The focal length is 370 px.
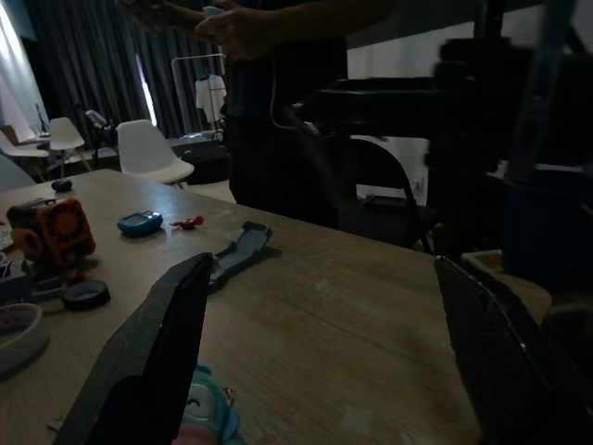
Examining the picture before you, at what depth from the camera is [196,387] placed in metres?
0.218

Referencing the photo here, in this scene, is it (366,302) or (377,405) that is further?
(366,302)

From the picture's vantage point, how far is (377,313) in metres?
0.334

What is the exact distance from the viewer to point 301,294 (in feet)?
1.226

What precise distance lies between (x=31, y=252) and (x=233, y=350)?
0.330m

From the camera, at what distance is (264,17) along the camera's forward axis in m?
0.662

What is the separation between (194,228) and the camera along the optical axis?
22.23 inches

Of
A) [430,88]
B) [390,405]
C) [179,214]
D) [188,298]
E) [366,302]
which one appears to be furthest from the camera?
[179,214]

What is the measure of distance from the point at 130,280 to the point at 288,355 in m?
0.236

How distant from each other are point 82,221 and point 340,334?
37.4 cm

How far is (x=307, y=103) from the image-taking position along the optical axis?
20.1 centimetres

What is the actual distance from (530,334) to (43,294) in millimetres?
440

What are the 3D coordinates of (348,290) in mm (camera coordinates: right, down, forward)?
(50, 65, 373)

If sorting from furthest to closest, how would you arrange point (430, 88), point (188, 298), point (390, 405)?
point (390, 405)
point (430, 88)
point (188, 298)

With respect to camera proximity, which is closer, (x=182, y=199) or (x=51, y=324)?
(x=51, y=324)

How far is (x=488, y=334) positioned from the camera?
7.7 centimetres

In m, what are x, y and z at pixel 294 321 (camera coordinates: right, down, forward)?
(-0.004, 0.086, 0.335)

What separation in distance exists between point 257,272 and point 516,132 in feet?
1.044

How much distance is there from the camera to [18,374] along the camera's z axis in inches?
11.89

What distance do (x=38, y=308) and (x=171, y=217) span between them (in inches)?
11.37

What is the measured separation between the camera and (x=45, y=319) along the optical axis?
373 mm

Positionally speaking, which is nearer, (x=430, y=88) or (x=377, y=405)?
(x=430, y=88)

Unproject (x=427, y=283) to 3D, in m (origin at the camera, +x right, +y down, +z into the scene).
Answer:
(0.129, 0.058, 0.372)
